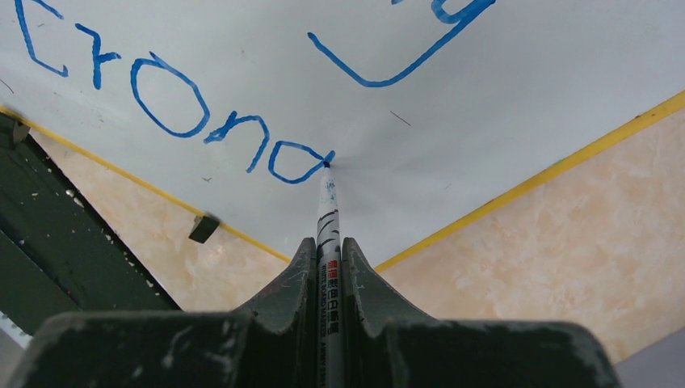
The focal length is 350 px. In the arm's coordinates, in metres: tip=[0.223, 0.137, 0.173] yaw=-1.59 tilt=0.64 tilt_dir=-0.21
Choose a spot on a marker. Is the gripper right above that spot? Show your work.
Marker: pixel (331, 327)
Going straight down, the gripper lands at: (319, 202)
Error right in the picture ≈ -0.008 m, ignoring height (the point only appears right of the landing spot because of the viewpoint)
Error up in the picture ≈ 0.002 m
Picture right, in the arm's axes = (cos(yaw), sin(yaw)) = (cos(-1.59), sin(-1.59)) = (-0.019, -1.000)
Picture up, in the arm's axes = (-sin(yaw), cos(yaw)) = (1.000, -0.019)
Move = error right * picture right + error up * picture up = -0.008 * (-0.019, -1.000) + 0.002 * (1.000, -0.019) = (0.002, 0.008) m
Target = tip + move = (0.223, 0.137) + (0.002, 0.008) = (0.225, 0.145) m
Distance to move = sqrt(0.002^2 + 0.008^2) = 0.008 m
Lined up (within 0.02 m)? 0.008 < 0.02, so yes
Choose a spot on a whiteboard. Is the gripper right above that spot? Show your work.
Whiteboard: pixel (439, 93)
Going straight down, the gripper lands at: (319, 202)
Error right in the picture ≈ 0.042 m
Error up in the picture ≈ 0.063 m
Picture right, in the arm's axes = (cos(yaw), sin(yaw)) = (cos(-1.59), sin(-1.59)) = (-0.019, -1.000)
Picture up, in the arm's axes = (-sin(yaw), cos(yaw)) = (1.000, -0.019)
Move = error right * picture right + error up * picture up = 0.042 * (-0.019, -1.000) + 0.063 * (1.000, -0.019) = (0.062, -0.043) m
Target = tip + move = (0.223, 0.137) + (0.062, -0.043) = (0.285, 0.094) m
Distance to move = sqrt(0.062^2 + (-0.043)^2) = 0.075 m
Lined up (within 0.02 m)? 0.075 >= 0.02, so no
